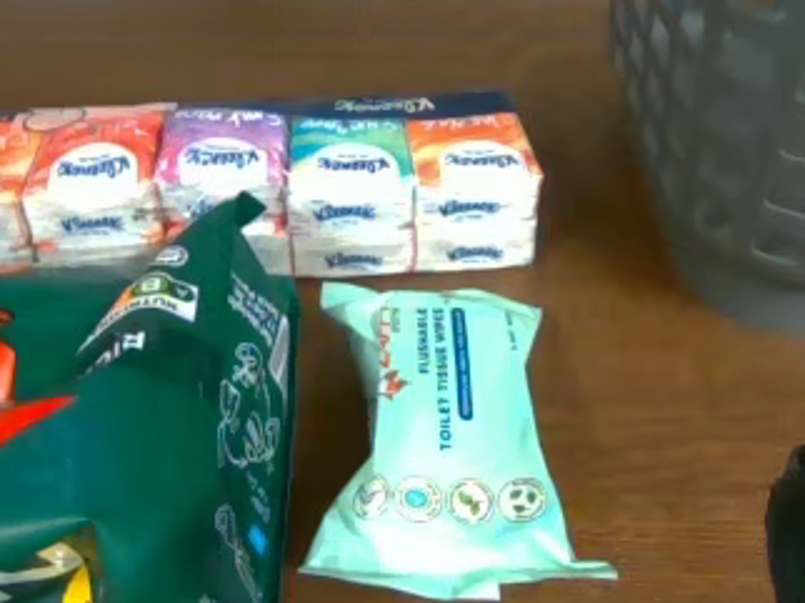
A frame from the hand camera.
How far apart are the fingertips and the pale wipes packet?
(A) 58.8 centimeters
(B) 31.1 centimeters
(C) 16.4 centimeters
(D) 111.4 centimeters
(C) 16.4 centimeters
